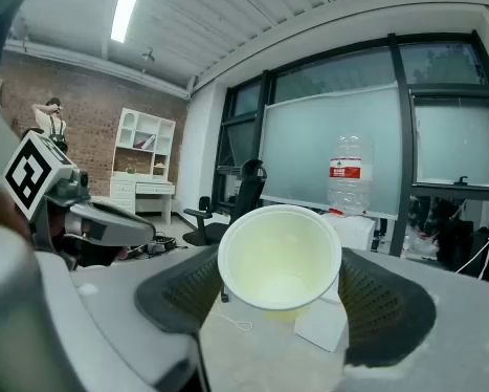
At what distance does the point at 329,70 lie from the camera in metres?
1.224

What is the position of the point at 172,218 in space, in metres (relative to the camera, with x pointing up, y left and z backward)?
(-0.444, 1.387, -3.039)

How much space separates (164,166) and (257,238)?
10.658 feet

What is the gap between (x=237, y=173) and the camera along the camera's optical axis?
2.386 m

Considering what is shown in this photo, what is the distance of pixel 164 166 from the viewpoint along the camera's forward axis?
2.923 m

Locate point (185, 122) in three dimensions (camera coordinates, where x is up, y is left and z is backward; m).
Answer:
(1.478, 1.284, -3.058)

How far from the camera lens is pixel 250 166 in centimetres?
121.1

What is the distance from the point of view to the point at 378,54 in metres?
0.804

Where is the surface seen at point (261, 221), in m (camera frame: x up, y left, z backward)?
(-0.017, -0.011, -0.104)

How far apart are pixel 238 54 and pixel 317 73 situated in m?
1.180

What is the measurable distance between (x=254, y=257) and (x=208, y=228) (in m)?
1.486

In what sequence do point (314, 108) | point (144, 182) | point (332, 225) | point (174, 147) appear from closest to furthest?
point (332, 225) → point (314, 108) → point (144, 182) → point (174, 147)

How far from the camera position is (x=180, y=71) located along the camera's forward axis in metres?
2.418

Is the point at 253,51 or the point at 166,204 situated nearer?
the point at 253,51

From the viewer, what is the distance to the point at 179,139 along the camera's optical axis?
307.7 centimetres

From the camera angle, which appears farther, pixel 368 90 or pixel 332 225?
pixel 368 90

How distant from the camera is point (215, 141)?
99.53 inches

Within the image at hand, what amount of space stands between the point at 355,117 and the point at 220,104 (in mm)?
2131

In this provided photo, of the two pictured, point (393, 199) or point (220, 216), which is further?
point (220, 216)

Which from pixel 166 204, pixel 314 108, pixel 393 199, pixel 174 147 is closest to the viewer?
pixel 393 199

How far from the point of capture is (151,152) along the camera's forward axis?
105.55 inches

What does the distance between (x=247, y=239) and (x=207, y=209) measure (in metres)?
2.498

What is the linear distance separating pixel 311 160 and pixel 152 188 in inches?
90.94
